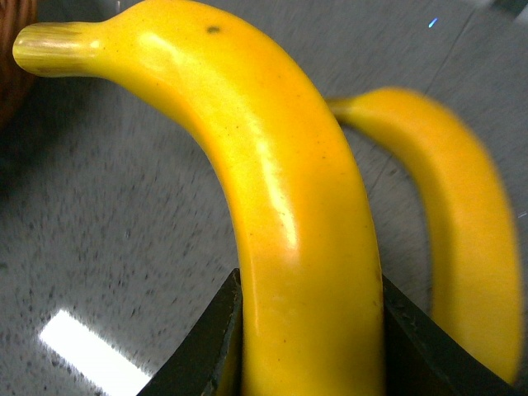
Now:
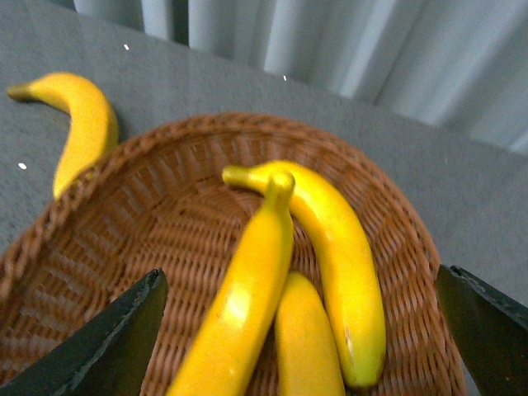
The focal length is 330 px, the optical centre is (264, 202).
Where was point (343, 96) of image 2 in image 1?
out of view
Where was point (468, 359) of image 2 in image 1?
on the gripper
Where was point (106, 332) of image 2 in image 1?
on the gripper
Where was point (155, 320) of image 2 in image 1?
on the gripper
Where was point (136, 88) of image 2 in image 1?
[474, 108]
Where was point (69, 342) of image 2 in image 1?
on the gripper
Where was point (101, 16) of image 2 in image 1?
out of view
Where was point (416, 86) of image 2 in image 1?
out of view
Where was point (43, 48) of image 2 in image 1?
[330, 22]
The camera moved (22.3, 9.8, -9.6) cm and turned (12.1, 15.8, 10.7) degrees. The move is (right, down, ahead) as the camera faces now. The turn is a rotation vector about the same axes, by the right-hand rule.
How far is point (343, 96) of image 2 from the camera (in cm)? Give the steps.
In image 1: out of view, so can't triangulate
Depth ~ 46.1 cm
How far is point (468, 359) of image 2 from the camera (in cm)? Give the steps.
In image 1: it moves with the camera, so can't triangulate
Depth ~ 8.2 cm
